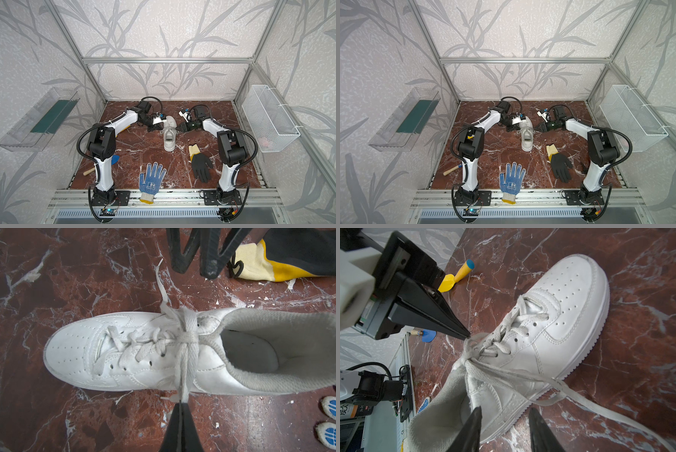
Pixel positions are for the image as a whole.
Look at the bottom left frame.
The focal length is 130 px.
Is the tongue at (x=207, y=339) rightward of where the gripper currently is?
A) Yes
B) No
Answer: A
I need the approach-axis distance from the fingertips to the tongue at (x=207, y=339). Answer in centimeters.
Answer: 1.6 cm.
